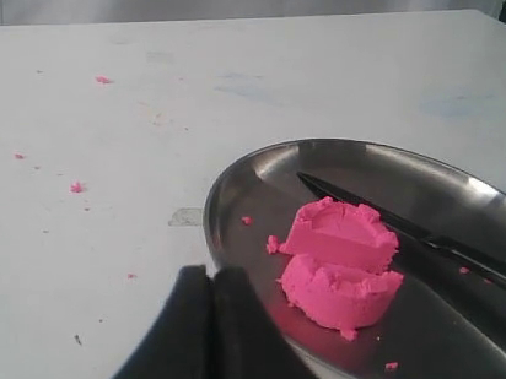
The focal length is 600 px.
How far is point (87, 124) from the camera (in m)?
0.525
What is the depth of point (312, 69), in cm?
70.6
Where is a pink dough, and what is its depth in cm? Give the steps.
Location: (346, 234)
Edge pixels: (294, 223), (397, 245)
Size in the image = √((397 − 294)² + (245 − 223)²) = 105 px
Real size ≈ 6.6 cm
Distance from the camera = focal length × real size ÷ size in the image = 600 × 6.6 ÷ 105 = 37.7 cm
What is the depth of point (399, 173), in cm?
50.5
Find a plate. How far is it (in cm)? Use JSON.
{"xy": [467, 345], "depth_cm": 35.6}
